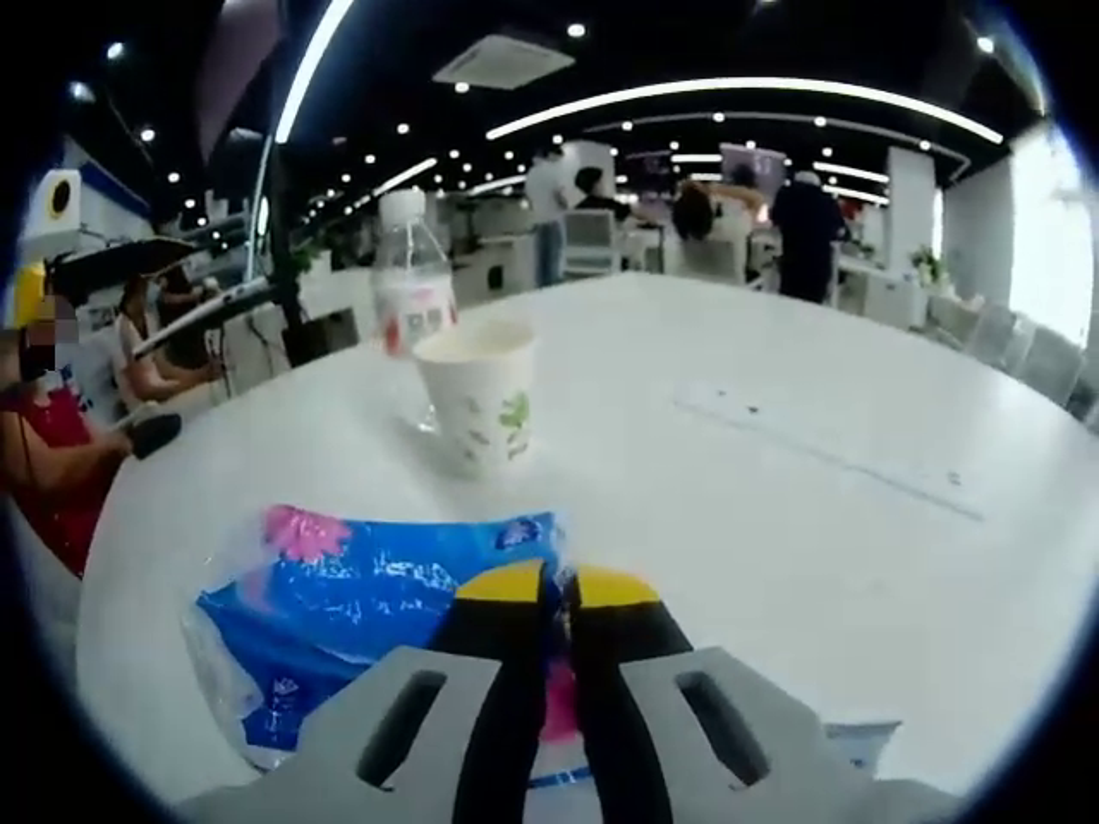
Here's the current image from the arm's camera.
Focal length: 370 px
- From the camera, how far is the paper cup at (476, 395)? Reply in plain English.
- Roughly 18.0 centimetres.
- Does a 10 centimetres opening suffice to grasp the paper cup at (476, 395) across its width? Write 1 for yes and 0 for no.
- 1
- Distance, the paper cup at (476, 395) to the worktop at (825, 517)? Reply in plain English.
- Around 20.3 centimetres.
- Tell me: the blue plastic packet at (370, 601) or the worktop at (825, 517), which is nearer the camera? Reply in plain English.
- I'd say the blue plastic packet.
